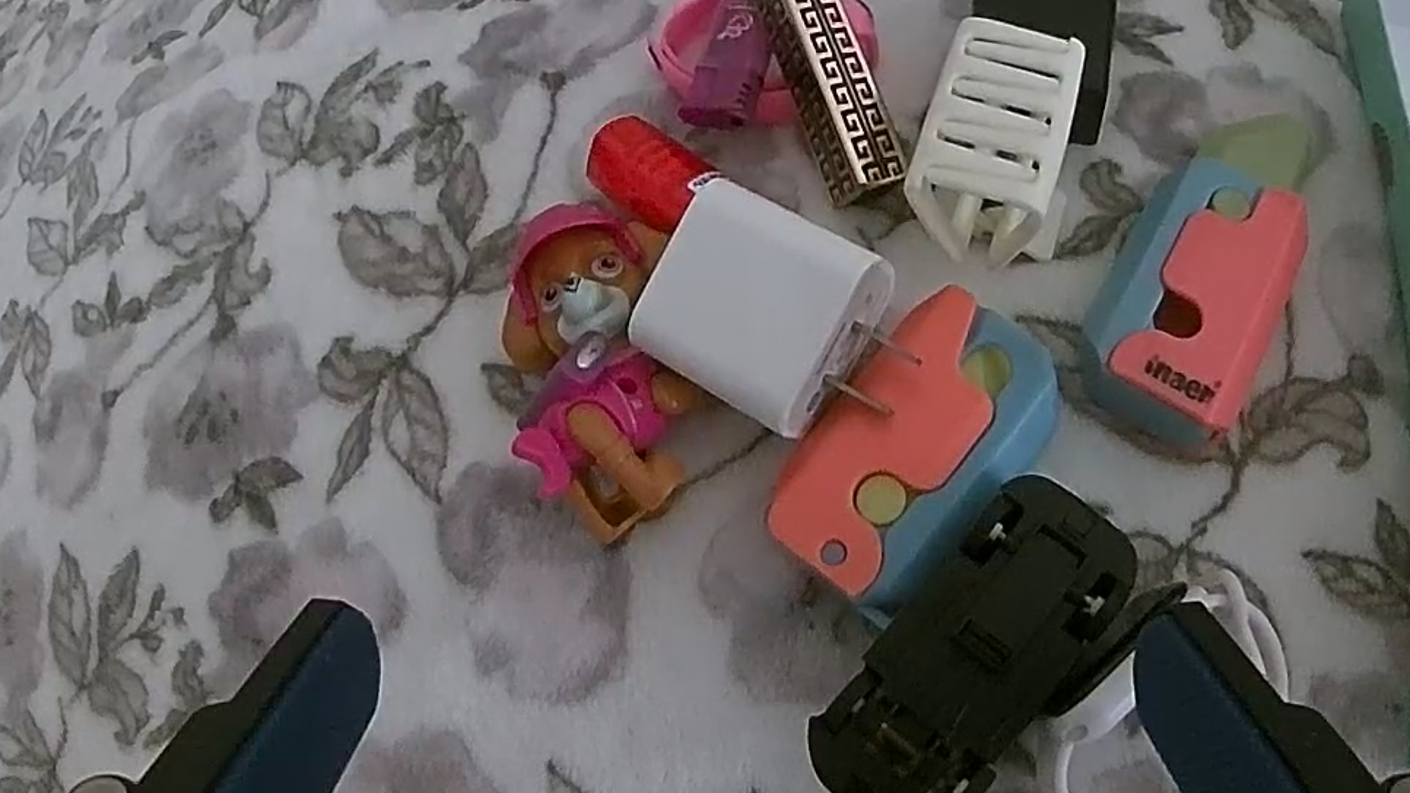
Side to side, the width of the white charger cube at (758, 301) is about five centimetres.
In terms of distance to the camera, between the white charger cube at (758, 301) and the gold patterned bar the larger belongs to the gold patterned bar.
From the look of it, the red cylinder is twenty-two centimetres from the camera.
